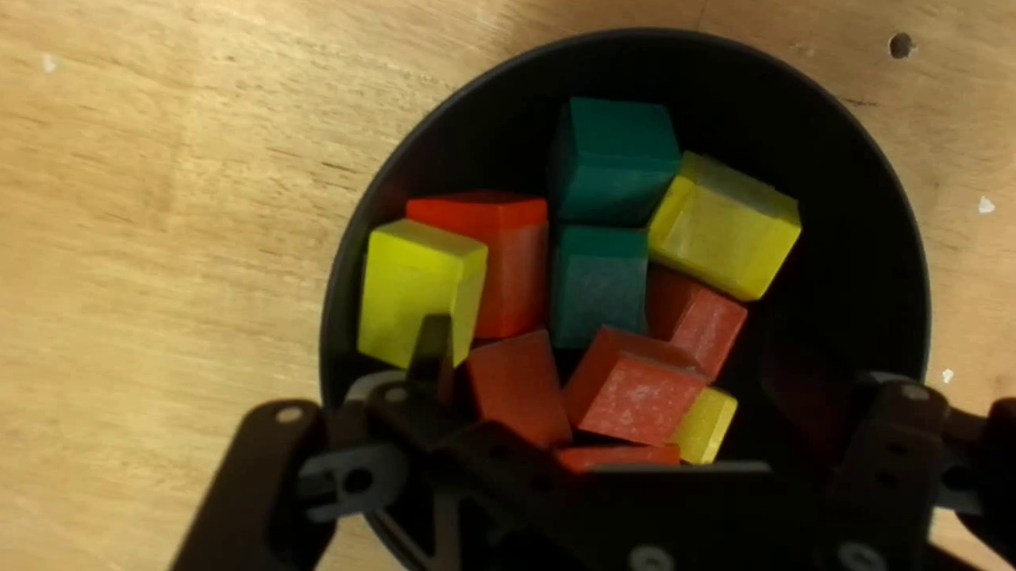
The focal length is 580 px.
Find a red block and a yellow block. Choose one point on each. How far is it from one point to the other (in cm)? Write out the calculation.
Red block: pixel (636, 383), depth ≈ 16.7 cm
Yellow block: pixel (425, 270), depth ≈ 15.4 cm
Offset across the image ≈ 6.7 cm
Depth offset = 16.7 - 15.4 = 1.3 cm
Distance = sqrt(offset across the image^2 + depth offset^2) = sqrt(6.7^2 + 1.3^2) = 6.8 cm
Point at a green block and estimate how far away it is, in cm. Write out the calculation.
Pixel: (615, 157)
Edge pixels: (610, 225), (620, 101)
Apparent span = sqrt((620 - 610)^2 + (225 - 101)^2) = 124 px
Physical span ≈ 3.9 cm
Distance from the camera = focal length * physical span / apparent span = 580 * 3.9 / 124 = 18.2 cm
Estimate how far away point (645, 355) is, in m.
0.167
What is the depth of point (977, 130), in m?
0.233
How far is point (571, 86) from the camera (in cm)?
17.3
